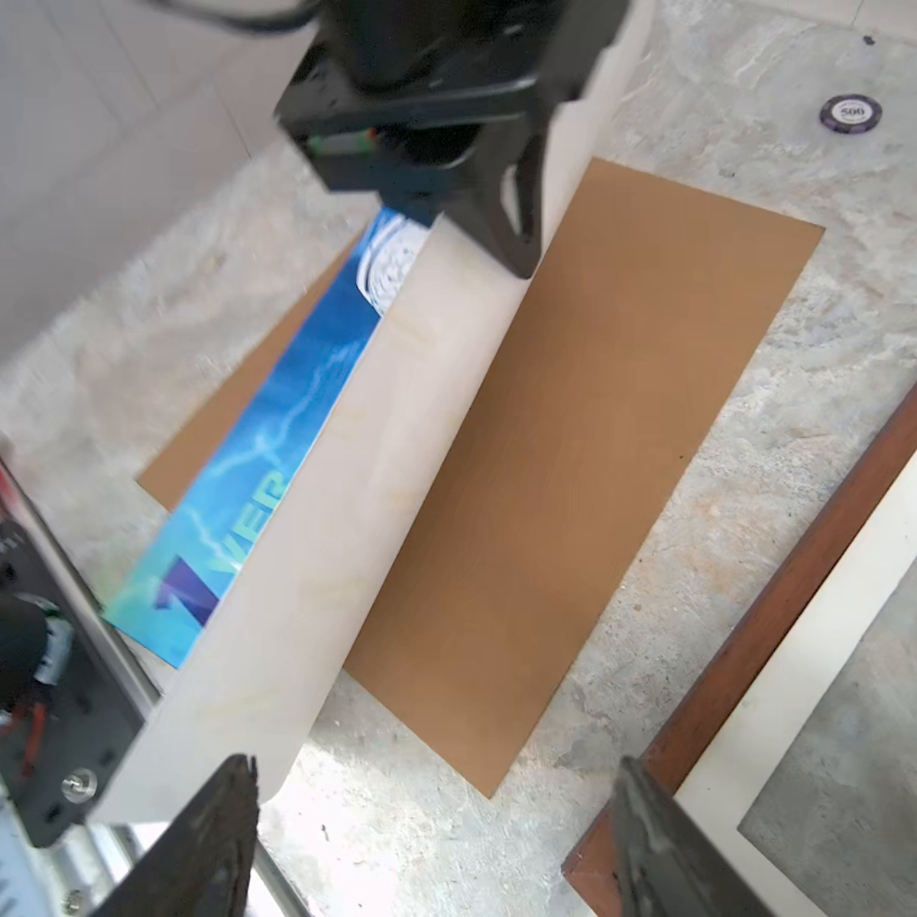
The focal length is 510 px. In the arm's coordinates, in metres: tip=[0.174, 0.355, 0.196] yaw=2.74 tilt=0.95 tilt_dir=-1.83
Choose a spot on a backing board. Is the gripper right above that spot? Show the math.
Backing board: at (565, 475)
Going straight down, the gripper lands at: (503, 780)
Gap right in the image ≈ 0.047 m
Gap up in the image ≈ 0.153 m
Image right, in the arm's axes = (cos(yaw), sin(yaw)) = (cos(2.74), sin(2.74)) = (-0.920, 0.391)
Image up, in the arm's axes = (-sin(yaw), cos(yaw)) = (-0.391, -0.920)
Move = gap right * image right + gap up * image up = 0.047 * (-0.920, 0.391) + 0.153 * (-0.391, -0.920) = (-0.103, -0.122) m
New position = tip + move = (0.174, 0.355) + (-0.103, -0.122) = (0.071, 0.233) m
Length of the move = sqrt((-0.103)^2 + (-0.122)^2) = 0.160 m
Lined up (within 0.02 m)? 0.160 >= 0.02, so no
